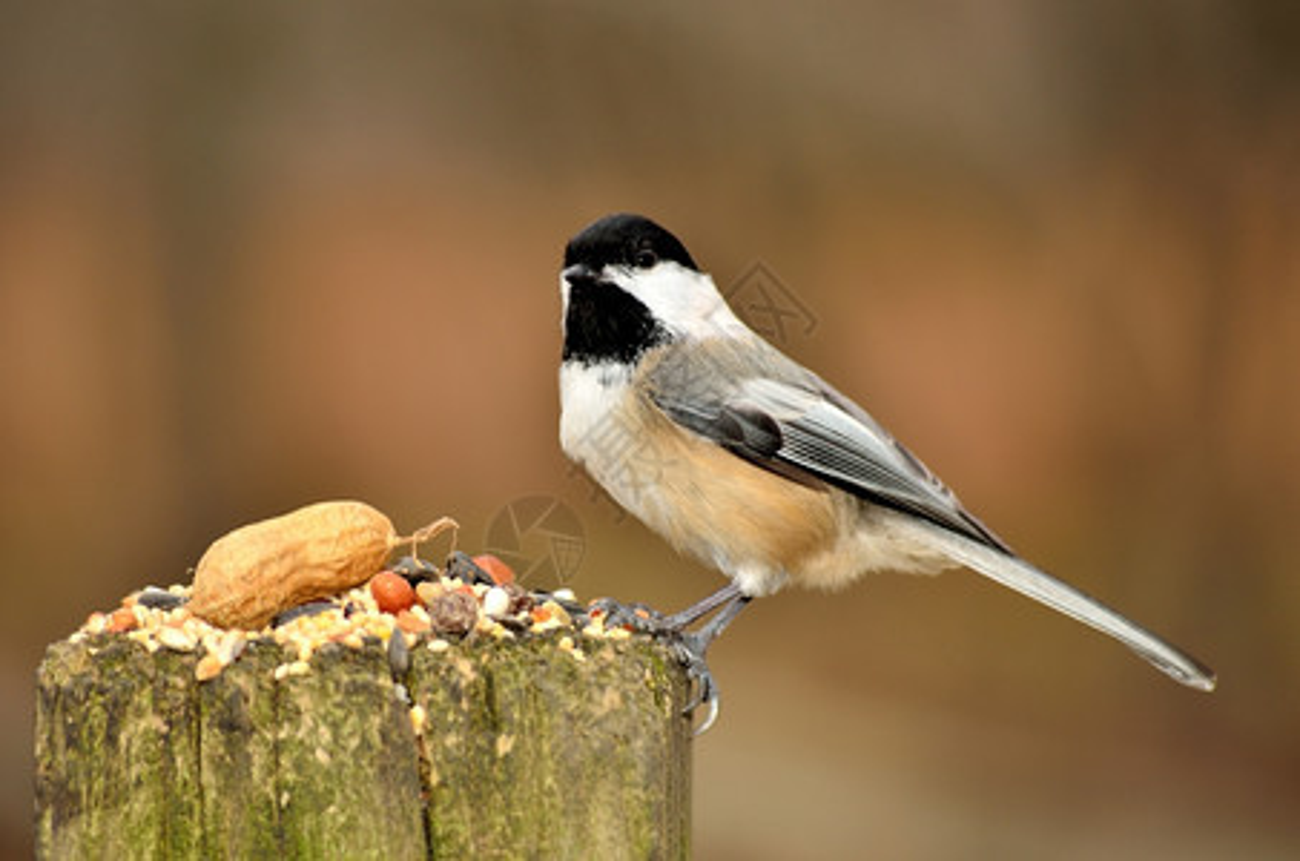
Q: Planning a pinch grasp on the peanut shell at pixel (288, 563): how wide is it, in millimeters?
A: Around 14 mm, I'd say.
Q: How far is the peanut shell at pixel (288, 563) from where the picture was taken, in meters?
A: I'd say 0.338 m.
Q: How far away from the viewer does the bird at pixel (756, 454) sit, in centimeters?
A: 40.4 cm from the camera.
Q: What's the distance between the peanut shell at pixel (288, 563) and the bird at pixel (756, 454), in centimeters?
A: Looks like 10.2 cm.
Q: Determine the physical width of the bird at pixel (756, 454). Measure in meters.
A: Maybe 0.058 m.
